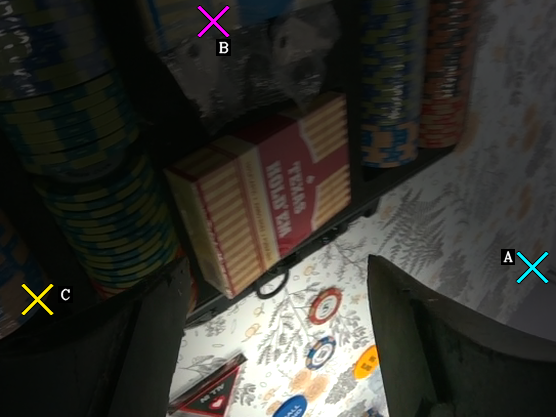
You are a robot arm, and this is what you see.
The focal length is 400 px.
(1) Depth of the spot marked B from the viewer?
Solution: About 5.5 inches.
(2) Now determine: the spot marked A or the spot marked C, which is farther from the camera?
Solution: The spot marked A.
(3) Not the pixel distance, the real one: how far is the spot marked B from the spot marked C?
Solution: About 4.5 inches.
